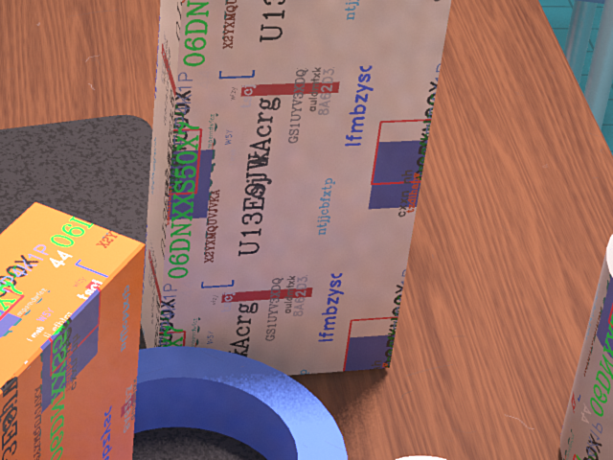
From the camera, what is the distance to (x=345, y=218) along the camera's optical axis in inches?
26.21

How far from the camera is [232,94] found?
2.043 ft

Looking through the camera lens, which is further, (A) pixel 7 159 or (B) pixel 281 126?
(A) pixel 7 159

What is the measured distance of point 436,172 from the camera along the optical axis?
2.720 ft

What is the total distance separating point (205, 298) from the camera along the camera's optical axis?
2.211ft

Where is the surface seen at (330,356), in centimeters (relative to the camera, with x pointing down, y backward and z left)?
(4.8, -70.5, -0.9)

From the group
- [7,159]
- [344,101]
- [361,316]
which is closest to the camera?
[344,101]

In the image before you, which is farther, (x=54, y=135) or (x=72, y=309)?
(x=54, y=135)

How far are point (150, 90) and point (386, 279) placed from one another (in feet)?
0.707

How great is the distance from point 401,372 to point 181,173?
13.5cm

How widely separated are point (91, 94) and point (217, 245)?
0.213 meters

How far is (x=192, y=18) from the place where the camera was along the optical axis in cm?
60.1

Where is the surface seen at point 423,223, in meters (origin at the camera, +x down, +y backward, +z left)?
(-0.003, -0.797, -0.050)

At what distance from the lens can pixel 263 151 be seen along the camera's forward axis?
64.0 cm

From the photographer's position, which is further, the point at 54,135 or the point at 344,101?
the point at 54,135

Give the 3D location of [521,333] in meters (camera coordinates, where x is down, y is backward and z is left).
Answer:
(0.041, -0.745, -0.086)

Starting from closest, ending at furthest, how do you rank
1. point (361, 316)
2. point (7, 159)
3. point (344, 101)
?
point (344, 101) → point (361, 316) → point (7, 159)

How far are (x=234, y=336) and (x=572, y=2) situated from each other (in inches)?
62.40

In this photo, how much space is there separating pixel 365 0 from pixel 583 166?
0.261 metres

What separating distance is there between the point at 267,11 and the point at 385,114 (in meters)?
0.062

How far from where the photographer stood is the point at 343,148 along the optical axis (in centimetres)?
64.6

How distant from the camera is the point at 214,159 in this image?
63.7 centimetres

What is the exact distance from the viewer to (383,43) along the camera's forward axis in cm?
62.4
